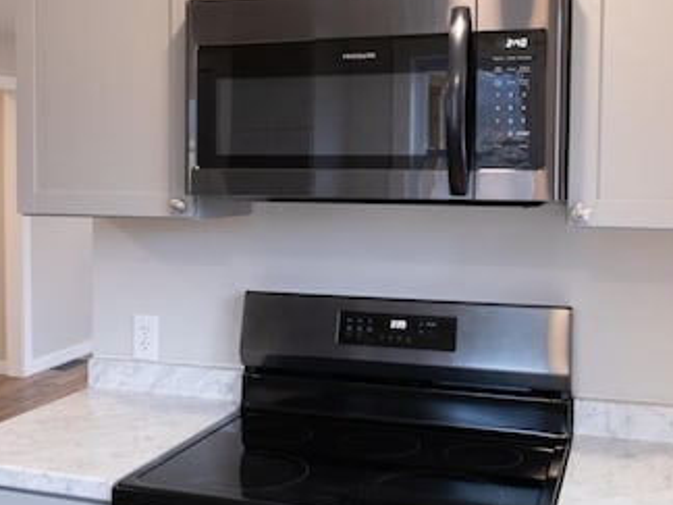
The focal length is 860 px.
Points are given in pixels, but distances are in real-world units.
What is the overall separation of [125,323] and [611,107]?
132cm

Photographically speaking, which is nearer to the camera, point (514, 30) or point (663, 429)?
point (514, 30)

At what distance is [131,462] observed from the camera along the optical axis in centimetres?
165

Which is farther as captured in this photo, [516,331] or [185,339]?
[185,339]

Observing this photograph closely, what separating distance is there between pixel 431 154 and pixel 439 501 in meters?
0.62

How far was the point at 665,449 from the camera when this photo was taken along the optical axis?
1.81 m

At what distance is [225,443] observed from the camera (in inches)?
71.0

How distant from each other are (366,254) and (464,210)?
25 cm

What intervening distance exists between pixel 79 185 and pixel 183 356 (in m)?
0.54

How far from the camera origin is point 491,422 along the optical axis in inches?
73.5

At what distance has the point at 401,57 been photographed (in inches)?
63.7

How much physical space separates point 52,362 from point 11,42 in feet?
7.52

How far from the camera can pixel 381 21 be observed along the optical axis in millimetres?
1616

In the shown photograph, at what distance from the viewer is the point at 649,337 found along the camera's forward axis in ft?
6.19

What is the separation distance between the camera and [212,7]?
5.67 ft

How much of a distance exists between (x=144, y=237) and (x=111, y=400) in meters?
0.42

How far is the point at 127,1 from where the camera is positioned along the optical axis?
1851mm

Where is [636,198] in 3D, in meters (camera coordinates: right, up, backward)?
(0.55, 0.10, -1.61)

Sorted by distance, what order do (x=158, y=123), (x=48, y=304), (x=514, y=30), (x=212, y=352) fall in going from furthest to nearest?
1. (x=48, y=304)
2. (x=212, y=352)
3. (x=158, y=123)
4. (x=514, y=30)

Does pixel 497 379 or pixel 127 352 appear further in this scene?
pixel 127 352

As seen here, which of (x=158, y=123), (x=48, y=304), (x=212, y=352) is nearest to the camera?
(x=158, y=123)

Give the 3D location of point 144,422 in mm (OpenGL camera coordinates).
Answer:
(-432, -381, -1935)

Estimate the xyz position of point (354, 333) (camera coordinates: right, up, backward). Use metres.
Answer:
(0.04, -0.18, -1.97)
